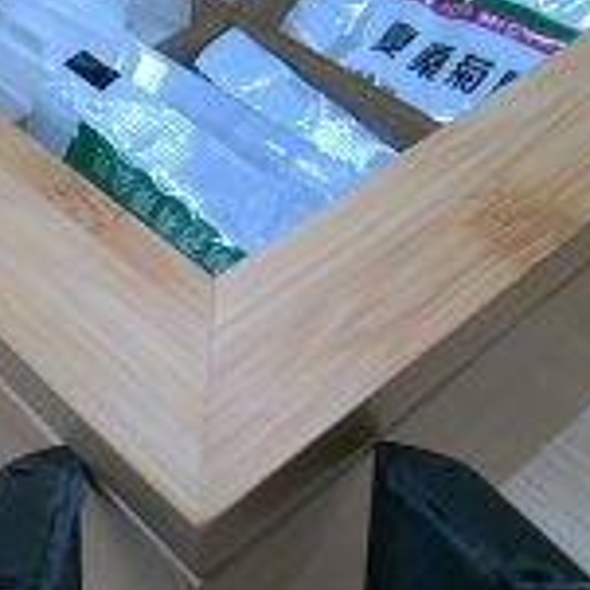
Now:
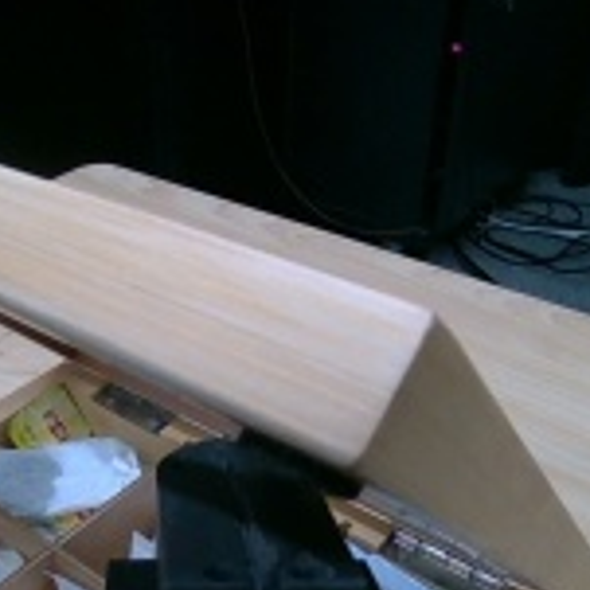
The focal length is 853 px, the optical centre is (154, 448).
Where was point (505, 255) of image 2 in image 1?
out of view
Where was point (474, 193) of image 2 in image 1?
out of view
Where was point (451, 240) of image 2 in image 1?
out of view
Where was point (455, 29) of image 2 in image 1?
out of view
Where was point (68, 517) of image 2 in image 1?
out of view
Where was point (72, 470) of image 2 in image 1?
out of view
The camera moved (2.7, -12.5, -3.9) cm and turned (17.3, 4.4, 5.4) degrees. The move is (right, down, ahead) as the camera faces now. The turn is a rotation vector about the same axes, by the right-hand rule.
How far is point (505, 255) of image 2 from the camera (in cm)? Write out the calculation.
In image 1: out of view, so can't triangulate
Depth by eye ≈ 201.1 cm
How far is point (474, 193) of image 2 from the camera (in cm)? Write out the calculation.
In image 1: out of view, so can't triangulate
Depth by eye ≈ 202.4 cm
